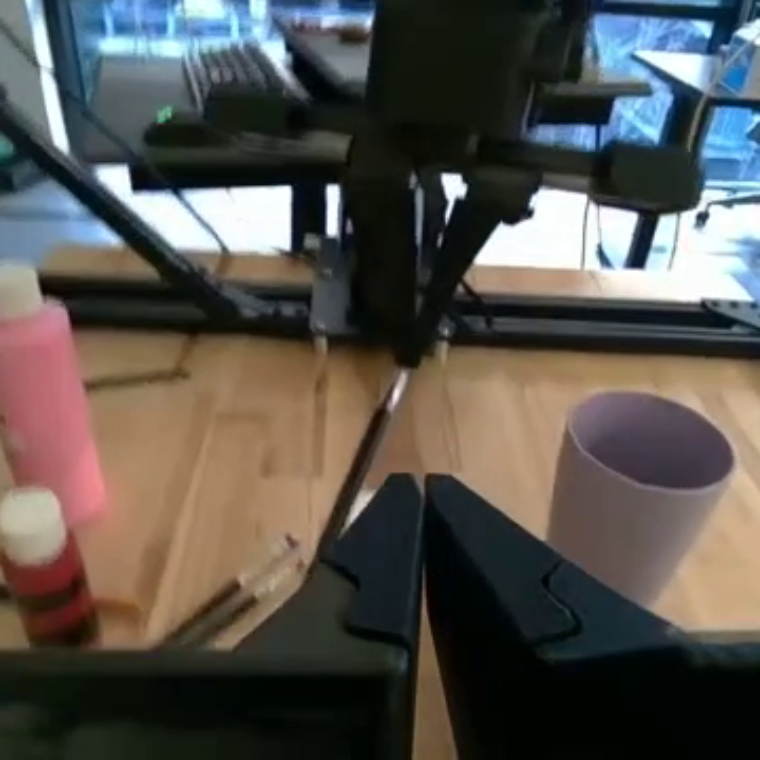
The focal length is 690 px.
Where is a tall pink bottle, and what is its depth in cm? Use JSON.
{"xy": [20, 330], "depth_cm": 34.9}
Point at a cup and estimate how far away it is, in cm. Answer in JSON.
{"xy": [649, 454], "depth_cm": 35.5}
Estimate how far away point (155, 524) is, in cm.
42.8
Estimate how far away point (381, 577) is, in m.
0.069
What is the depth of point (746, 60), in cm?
191.3
